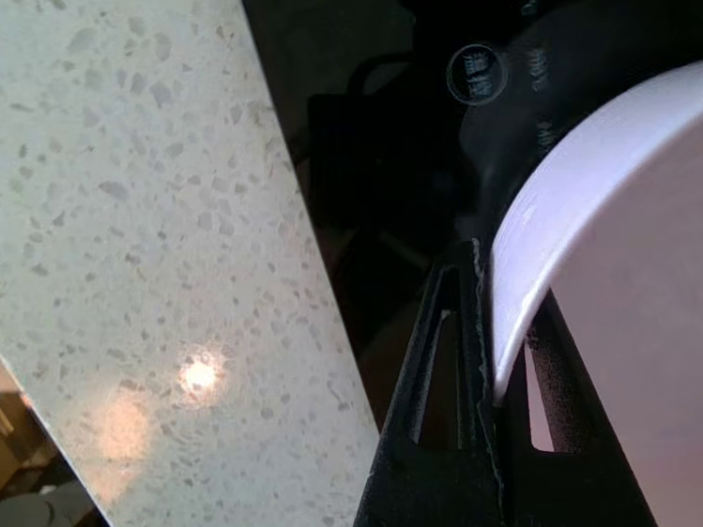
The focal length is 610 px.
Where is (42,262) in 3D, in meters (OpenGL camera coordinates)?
(-0.080, 0.000, -0.170)

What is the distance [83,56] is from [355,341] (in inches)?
3.74

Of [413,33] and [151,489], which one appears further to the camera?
[151,489]

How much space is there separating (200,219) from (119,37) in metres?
0.045

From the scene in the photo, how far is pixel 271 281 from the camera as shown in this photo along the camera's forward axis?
166 mm

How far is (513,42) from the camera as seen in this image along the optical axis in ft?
0.447

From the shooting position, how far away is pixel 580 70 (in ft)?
0.450

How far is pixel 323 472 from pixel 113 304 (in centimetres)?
8.1

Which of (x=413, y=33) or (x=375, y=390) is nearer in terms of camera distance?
(x=413, y=33)

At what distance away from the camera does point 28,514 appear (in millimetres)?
826

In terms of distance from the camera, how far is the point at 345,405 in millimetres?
182

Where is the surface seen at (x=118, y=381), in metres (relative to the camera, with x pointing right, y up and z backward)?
(-0.067, -0.035, -0.185)

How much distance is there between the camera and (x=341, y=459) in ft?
0.628

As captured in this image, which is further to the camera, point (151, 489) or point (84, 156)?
point (151, 489)

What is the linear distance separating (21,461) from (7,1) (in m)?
1.433

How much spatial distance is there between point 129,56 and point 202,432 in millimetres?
109

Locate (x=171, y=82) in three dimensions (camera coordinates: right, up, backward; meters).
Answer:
(-0.040, 0.041, -0.147)

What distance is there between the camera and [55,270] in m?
0.171

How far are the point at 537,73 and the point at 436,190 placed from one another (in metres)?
0.036

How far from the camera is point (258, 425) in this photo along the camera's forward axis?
0.188 m

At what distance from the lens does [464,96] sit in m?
0.142
